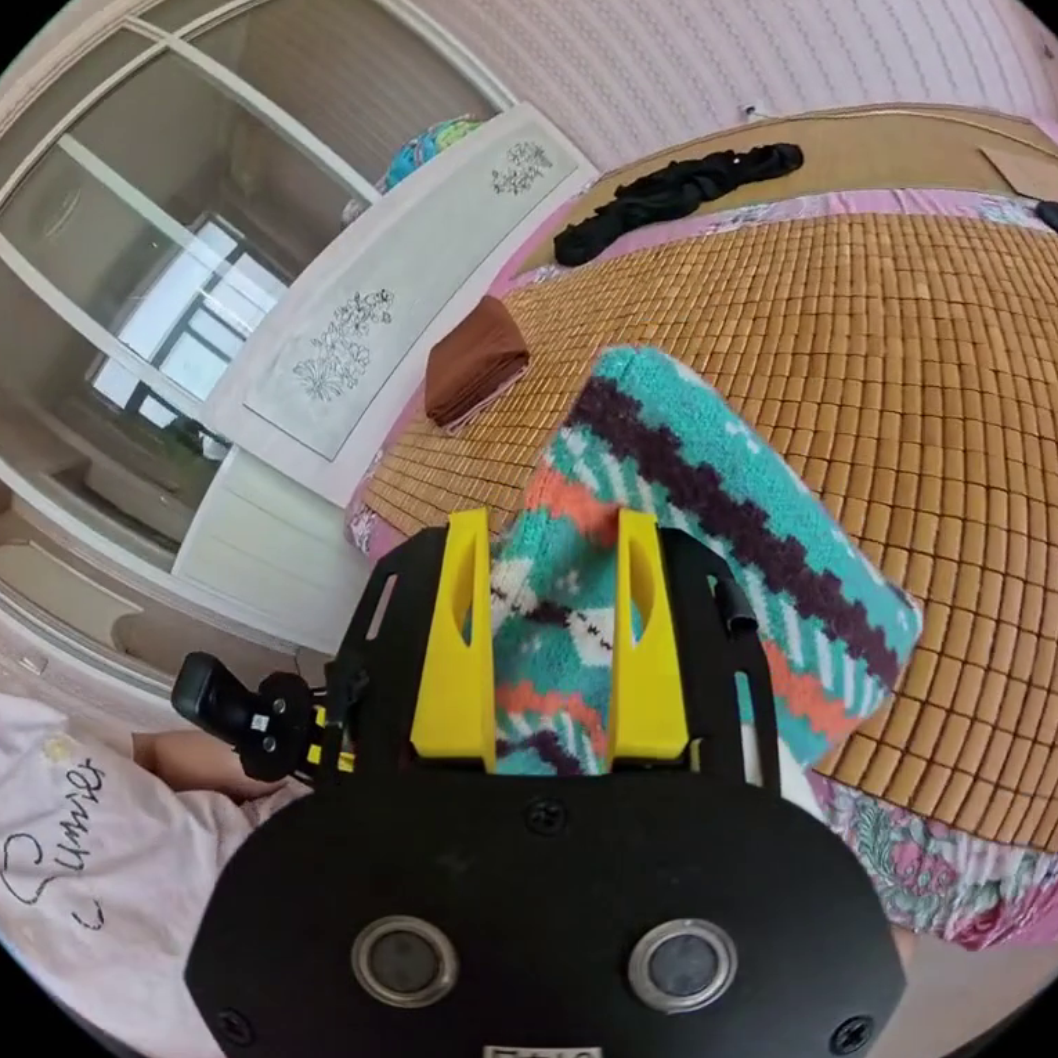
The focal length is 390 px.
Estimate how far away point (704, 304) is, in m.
0.555
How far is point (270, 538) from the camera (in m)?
1.090
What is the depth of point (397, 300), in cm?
108.9
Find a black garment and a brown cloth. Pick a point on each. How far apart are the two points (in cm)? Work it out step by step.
Black garment: at (672, 191), depth ≈ 77.4 cm
Brown cloth: at (488, 347), depth ≈ 75.0 cm
Offset in the image plane ≈ 67.5 cm
Depth offset = 77.4 - 75.0 = 2.4 cm
Straight-line distance = sqrt(offset in the image plane^2 + depth offset^2) = sqrt(67.5^2 + 2.4^2) = 67.5 cm
